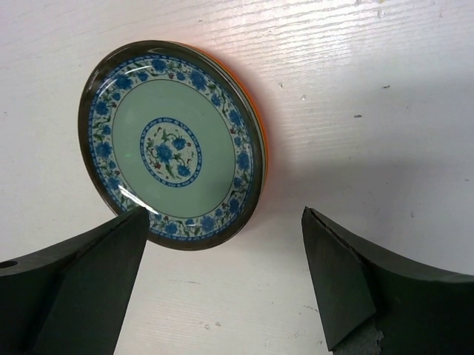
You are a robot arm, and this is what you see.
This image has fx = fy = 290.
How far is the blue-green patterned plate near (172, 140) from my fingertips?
approx. 8.7 cm
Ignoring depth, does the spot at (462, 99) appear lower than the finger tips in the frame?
no
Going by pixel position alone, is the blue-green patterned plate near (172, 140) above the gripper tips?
yes
